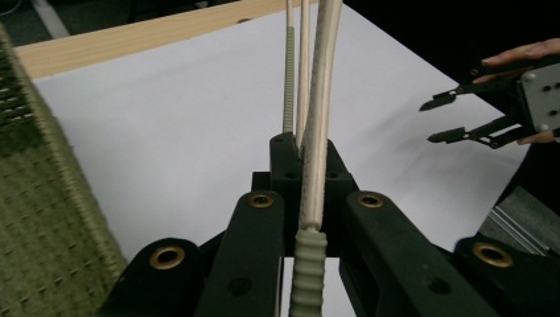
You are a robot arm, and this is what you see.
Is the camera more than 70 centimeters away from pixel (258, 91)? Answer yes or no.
No.

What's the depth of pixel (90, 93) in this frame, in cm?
That's 36.5 centimeters.

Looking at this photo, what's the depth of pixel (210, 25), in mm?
It's 528 millimeters away.

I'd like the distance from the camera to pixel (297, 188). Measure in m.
0.088 meters, roughly.

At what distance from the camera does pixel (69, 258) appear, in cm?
That's 25.1 centimeters.

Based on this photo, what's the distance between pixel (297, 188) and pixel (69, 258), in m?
Best guess: 0.264 meters.

